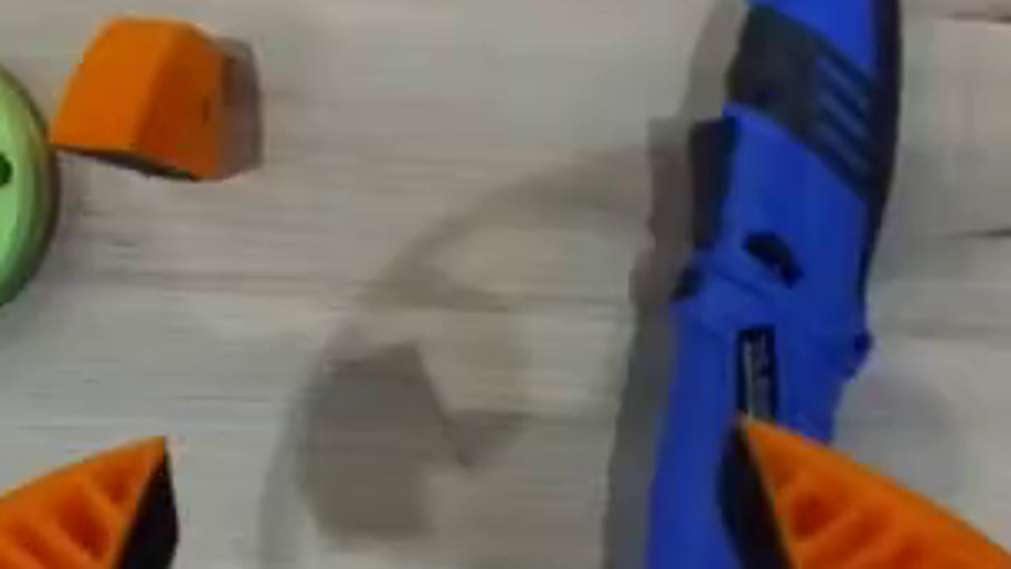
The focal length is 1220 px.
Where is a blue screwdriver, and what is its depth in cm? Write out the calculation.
Pixel: (796, 151)
Edges: (677, 318), (868, 343)
Span in the image = √((868 - 677)² + (343 - 318)²) = 193 px
Physical span ≈ 5.2 cm
Depth = focal length × physical span / span in the image = 1220 × 5.2 / 193 = 32.9 cm
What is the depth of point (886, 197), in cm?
32.8
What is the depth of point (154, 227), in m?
0.37
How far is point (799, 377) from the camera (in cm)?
32.0
